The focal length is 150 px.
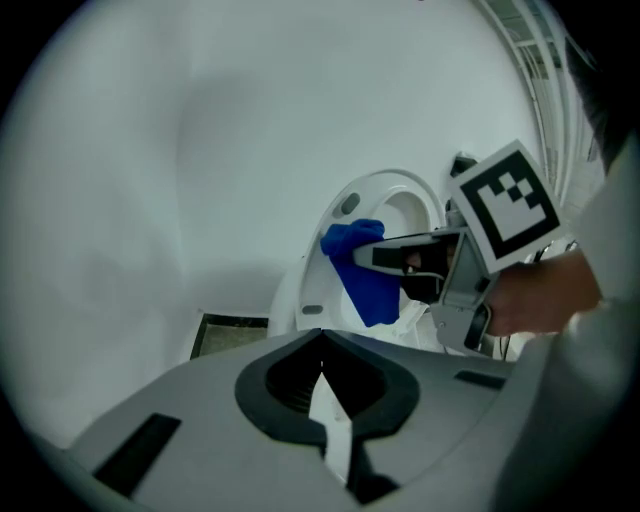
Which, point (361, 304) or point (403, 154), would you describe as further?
point (403, 154)

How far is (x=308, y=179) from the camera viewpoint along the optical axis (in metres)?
0.440

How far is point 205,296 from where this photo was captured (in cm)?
56.1

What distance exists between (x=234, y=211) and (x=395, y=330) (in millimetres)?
613

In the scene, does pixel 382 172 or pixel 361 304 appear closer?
pixel 361 304

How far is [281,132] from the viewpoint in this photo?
13.89 inches

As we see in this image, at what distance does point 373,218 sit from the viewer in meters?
0.258

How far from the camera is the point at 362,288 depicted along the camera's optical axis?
0.568 ft

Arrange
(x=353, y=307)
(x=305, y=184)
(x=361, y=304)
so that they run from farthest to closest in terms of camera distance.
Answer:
(x=305, y=184) > (x=353, y=307) > (x=361, y=304)

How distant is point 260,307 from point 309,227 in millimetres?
435

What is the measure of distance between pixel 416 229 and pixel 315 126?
0.399 meters

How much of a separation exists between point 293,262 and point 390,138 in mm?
571

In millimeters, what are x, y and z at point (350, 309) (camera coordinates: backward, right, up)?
(-322, 66, -120)

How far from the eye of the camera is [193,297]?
54.6 centimetres

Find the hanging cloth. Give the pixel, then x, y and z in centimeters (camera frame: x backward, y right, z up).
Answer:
(361, 272), at (-17.5, 4.8, -2.0)

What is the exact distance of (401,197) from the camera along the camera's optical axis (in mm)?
252

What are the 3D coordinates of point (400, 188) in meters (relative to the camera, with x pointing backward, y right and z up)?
(-0.235, 0.140, 0.119)

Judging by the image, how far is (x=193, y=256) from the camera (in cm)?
46.8
